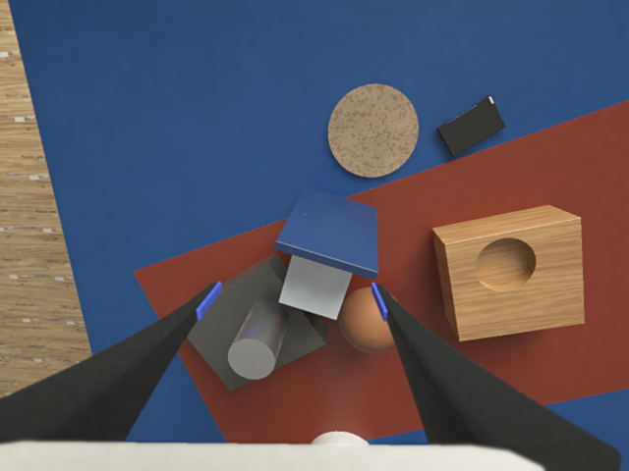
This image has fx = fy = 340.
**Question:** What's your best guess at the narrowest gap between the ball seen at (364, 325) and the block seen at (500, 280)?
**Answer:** ~4.7 centimeters

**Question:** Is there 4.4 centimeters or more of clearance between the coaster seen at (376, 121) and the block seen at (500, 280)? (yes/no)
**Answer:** Yes

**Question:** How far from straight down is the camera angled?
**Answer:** ~19°

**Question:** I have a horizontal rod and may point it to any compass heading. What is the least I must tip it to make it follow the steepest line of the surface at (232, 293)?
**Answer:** ~1°

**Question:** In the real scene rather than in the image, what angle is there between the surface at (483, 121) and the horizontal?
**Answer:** ~0°

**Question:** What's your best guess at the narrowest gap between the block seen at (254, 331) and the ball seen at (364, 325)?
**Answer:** ~2.4 centimeters

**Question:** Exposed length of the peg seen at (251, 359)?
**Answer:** ~7.0 centimeters

